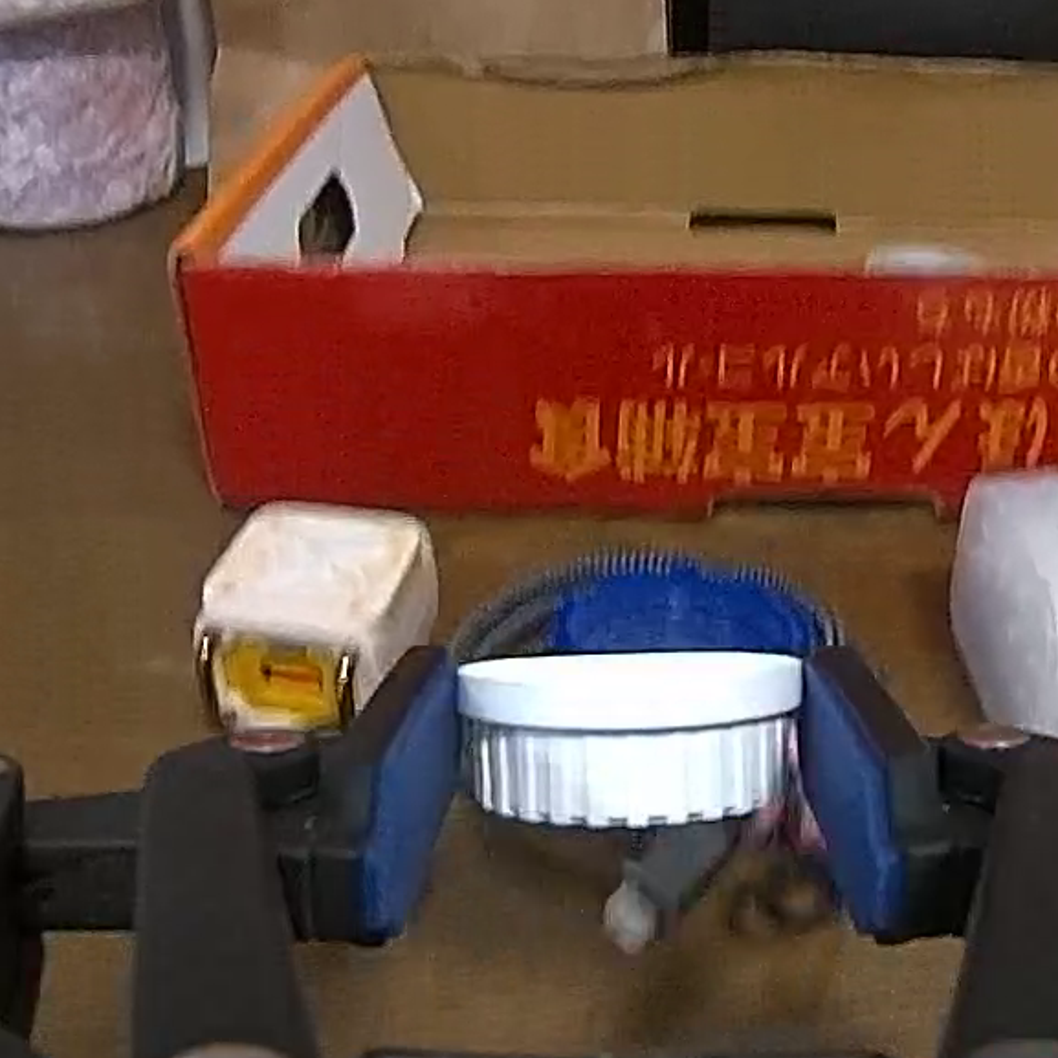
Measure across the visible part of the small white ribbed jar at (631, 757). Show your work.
Actual size ≈ 1.8 cm
Edge pixels: (628, 652), (634, 830)
Apparent size = sqrt((634 - 628)^2 + (830 - 652)^2) = 178 px
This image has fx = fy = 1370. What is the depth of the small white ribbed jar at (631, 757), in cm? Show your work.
Depth = focal length * actual size / apparent size = 1370 * 1.8 / 178 = 13.9 cm
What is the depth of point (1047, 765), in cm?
10.0
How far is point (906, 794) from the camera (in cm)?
10.4
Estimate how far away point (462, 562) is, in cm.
33.5
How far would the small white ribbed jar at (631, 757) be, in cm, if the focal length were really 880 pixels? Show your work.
Depth = focal length * actual size / apparent size = 880 * 1.8 / 178 = 8.9 cm
